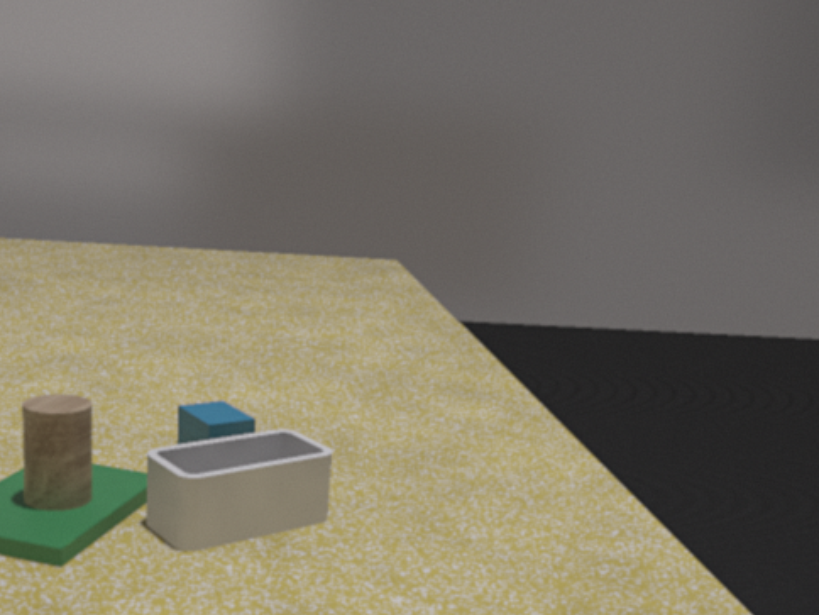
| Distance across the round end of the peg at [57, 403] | 32 mm |
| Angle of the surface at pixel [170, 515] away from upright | 0° |
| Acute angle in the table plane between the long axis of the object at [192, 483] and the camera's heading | 49° |
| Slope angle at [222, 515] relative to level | 90° |
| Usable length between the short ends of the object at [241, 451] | 77 mm |
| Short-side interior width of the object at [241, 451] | 36 mm |
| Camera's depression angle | 10° |
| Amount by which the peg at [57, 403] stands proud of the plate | 48 mm |
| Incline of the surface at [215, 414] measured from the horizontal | 0° |
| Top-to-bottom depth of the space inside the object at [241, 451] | 32 mm |
